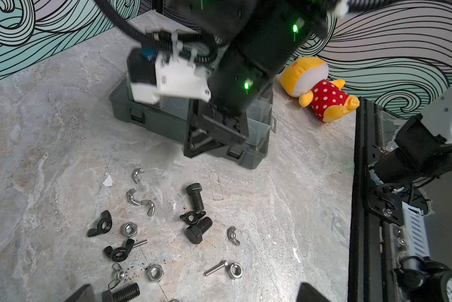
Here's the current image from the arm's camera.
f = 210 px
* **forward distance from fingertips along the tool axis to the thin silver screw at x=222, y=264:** 14.6 cm
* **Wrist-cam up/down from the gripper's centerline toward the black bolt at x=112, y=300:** down
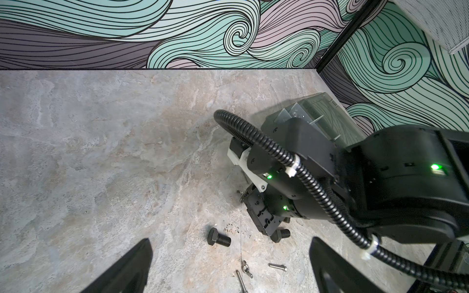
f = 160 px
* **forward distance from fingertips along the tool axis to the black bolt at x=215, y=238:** 12.8 cm
